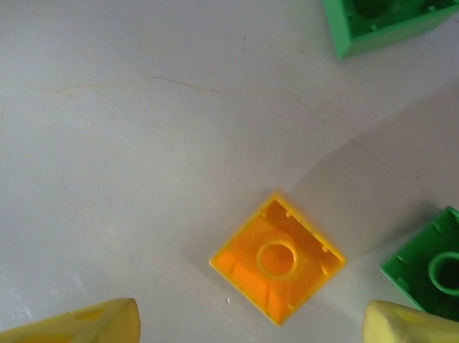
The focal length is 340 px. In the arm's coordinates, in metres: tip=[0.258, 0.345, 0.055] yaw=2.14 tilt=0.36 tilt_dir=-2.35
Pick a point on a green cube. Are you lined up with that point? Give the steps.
Green cube: at (369, 16)
Spot straight below the gripper: (256, 291)
Error right in the image ~ 0.033 m
Error up in the image ~ 0.085 m
Image right, in the arm's axes = (cos(yaw), sin(yaw)) = (cos(2.14), sin(2.14)) = (-0.539, 0.842)
Image up, in the arm's axes = (-sin(yaw), cos(yaw)) = (-0.842, -0.539)
Move = error right * image right + error up * image up = 0.033 * (-0.539, 0.842) + 0.085 * (-0.842, -0.539) = (-0.089, -0.018) m
Goal = tip + move = (0.258, 0.345) + (-0.089, -0.018) = (0.169, 0.327) m
Distance to move = sqrt((-0.089)**2 + (-0.018)**2) = 0.091 m
Lined up (within 0.02 m)? 0.091 >= 0.02, so no
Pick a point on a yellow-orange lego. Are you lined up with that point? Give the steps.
Yellow-orange lego: at (278, 261)
Spot straight below the gripper: (256, 291)
Error right in the image ~ 0.007 m
Error up in the image ~ 0.010 m
Image right, in the arm's axes = (cos(yaw), sin(yaw)) = (cos(2.14), sin(2.14)) = (-0.539, 0.842)
Image up, in the arm's axes = (-sin(yaw), cos(yaw)) = (-0.842, -0.539)
Move = error right * image right + error up * image up = 0.007 * (-0.539, 0.842) + 0.010 * (-0.842, -0.539) = (-0.012, 0.001) m
Goal = tip + move = (0.258, 0.345) + (-0.012, 0.001) = (0.246, 0.346) m
Distance to move = sqrt((-0.012)**2 + 0.001**2) = 0.012 m
Lined up (within 0.02 m)? 0.012 < 0.02, so yes
